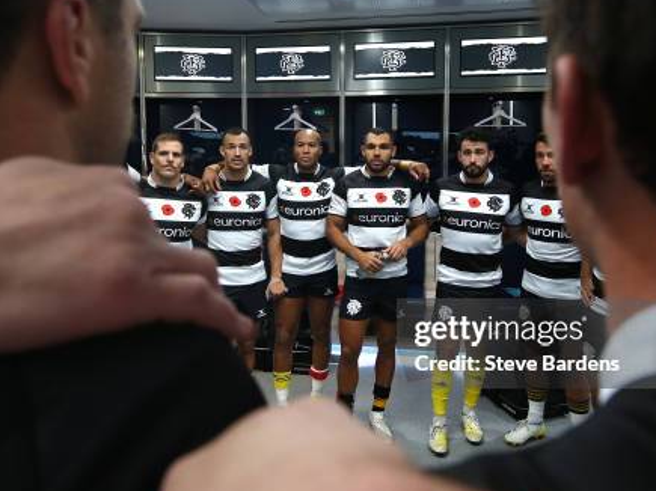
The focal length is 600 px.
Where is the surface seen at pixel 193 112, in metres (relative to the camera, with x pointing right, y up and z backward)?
(-1.35, 1.35, -6.03)

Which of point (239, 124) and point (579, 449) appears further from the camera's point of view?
point (239, 124)

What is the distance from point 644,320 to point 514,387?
12.6ft

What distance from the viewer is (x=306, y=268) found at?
12.9ft

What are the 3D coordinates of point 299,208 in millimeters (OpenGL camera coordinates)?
(-190, 244, -3971)

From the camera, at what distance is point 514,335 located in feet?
13.3

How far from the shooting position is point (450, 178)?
3.88m

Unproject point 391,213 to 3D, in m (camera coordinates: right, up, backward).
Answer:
(0.40, 0.20, -3.79)

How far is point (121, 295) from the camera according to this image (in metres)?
0.42

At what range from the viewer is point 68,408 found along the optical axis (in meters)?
0.41

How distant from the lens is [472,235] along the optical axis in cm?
368

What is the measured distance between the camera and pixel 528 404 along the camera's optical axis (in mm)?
3771

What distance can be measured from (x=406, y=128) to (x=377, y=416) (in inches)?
120

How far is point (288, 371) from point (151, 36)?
358cm

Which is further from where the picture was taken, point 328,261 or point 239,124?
point 239,124

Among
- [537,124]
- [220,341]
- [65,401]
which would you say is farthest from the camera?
[537,124]

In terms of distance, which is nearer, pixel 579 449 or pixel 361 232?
pixel 579 449

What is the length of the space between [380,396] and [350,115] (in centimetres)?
307

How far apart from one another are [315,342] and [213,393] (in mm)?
3571

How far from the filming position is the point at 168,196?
3.86 meters

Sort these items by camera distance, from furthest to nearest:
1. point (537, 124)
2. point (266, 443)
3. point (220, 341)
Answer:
point (537, 124)
point (220, 341)
point (266, 443)

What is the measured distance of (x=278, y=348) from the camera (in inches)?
155

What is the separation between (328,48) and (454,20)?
3.76 ft
